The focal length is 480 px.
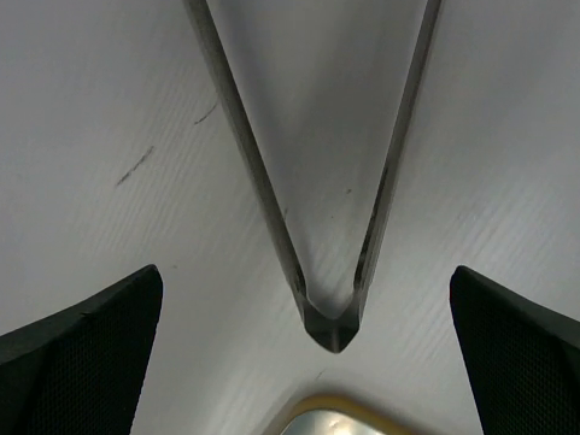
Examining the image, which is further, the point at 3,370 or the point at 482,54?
the point at 482,54

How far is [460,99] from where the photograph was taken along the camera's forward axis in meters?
0.17

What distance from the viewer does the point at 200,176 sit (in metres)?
0.20

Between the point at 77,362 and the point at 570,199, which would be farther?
the point at 570,199

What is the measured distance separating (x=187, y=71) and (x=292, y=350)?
12.9 cm

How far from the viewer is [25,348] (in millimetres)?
88

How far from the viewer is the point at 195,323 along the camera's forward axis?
22.1 centimetres

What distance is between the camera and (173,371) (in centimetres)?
23.2

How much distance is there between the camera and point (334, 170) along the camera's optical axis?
188 mm

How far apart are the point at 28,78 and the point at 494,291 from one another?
0.18 meters

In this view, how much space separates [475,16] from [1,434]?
0.18 meters

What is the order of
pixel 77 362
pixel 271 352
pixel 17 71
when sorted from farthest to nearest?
pixel 271 352, pixel 17 71, pixel 77 362

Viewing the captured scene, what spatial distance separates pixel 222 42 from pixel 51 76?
6.9 centimetres

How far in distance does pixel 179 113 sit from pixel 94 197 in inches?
2.09

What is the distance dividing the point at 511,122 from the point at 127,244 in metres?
0.17

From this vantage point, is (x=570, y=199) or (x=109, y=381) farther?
(x=570, y=199)

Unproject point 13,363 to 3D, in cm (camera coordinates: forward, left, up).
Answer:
(8.1, 4.6, -2.4)

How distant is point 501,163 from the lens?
0.590 ft

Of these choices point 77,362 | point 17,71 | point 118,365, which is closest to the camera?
point 77,362

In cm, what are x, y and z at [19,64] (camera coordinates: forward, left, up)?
(18.8, 10.4, 5.9)

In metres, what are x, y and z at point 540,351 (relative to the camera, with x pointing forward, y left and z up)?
(0.091, -0.050, -0.027)

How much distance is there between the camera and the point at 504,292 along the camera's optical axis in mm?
123

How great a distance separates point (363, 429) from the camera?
0.23 m
